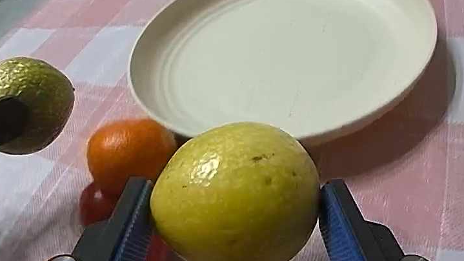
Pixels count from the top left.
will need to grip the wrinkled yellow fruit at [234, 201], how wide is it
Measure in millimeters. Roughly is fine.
45
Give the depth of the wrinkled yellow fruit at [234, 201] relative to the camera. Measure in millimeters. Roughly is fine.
98
